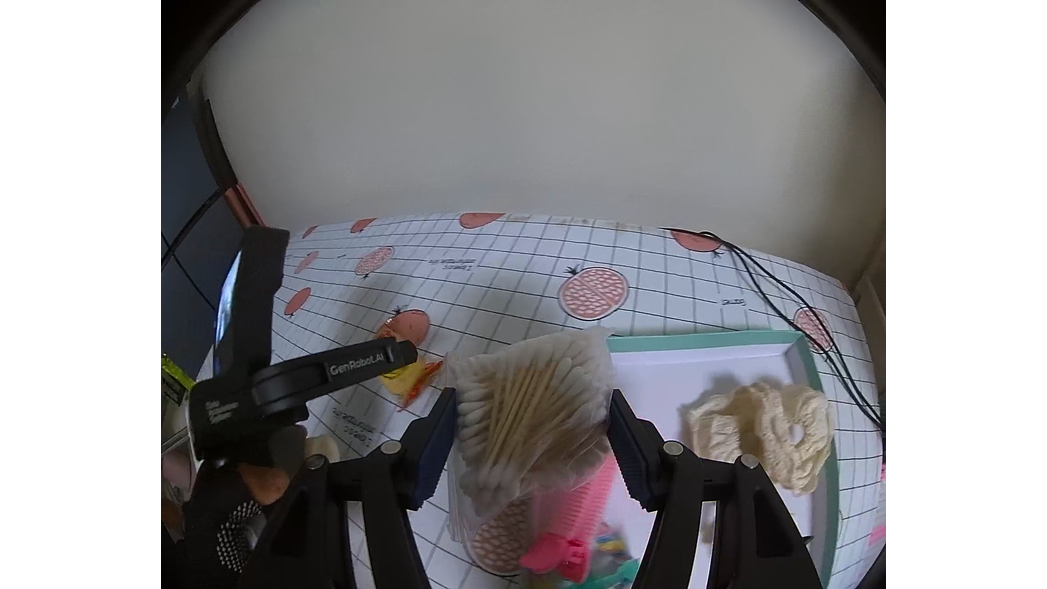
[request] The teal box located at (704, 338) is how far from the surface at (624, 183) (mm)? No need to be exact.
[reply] 237
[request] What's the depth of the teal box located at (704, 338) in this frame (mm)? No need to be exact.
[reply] 177
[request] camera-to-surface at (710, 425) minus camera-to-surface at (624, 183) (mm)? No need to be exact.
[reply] -176
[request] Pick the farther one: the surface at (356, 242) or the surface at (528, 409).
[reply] surface at (356, 242)
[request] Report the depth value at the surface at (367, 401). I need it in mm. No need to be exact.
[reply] 221
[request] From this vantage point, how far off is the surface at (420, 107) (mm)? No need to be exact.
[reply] 317
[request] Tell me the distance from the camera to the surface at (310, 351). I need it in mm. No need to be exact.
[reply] 277
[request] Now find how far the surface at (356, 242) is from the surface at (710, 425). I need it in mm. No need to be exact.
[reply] 557
